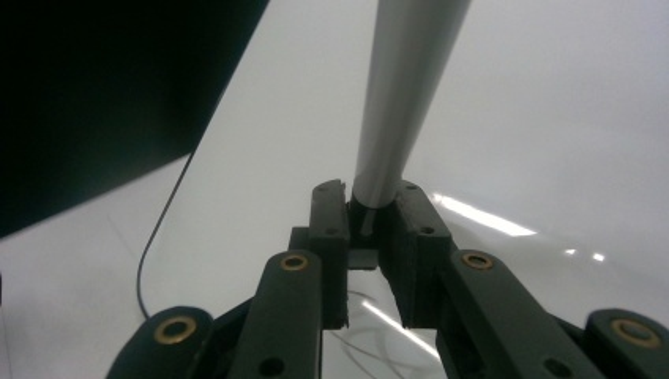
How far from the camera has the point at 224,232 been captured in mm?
185

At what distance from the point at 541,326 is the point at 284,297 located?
0.042 m

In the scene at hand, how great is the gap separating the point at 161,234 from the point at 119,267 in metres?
0.105

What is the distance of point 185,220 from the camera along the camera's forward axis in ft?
0.689

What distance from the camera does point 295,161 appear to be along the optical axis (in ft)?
0.564

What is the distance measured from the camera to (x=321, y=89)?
179 millimetres

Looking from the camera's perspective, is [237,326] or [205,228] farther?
[205,228]

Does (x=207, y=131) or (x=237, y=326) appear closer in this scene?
(x=237, y=326)

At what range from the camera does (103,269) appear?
0.945ft

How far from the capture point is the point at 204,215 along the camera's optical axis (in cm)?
20.1

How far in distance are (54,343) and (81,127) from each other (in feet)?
0.825

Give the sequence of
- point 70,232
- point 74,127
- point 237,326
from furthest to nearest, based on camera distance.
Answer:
point 74,127 > point 70,232 > point 237,326

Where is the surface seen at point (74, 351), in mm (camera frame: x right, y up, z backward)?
(-172, -108, -226)

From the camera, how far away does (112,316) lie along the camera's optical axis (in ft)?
0.806

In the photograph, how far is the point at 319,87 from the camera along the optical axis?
0.180 metres

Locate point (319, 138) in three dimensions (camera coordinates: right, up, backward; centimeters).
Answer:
(-0.7, 2.5, -16.9)

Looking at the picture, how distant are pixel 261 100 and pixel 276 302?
0.544ft
